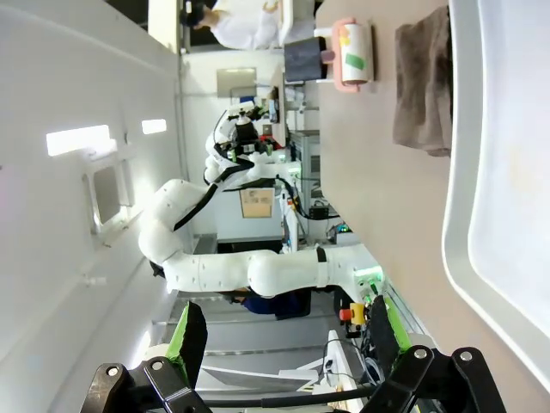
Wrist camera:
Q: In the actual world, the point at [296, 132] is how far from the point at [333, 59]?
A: 2.10 m
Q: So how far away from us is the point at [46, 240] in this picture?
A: 1.83 m
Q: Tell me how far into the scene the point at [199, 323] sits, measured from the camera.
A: 0.12 m
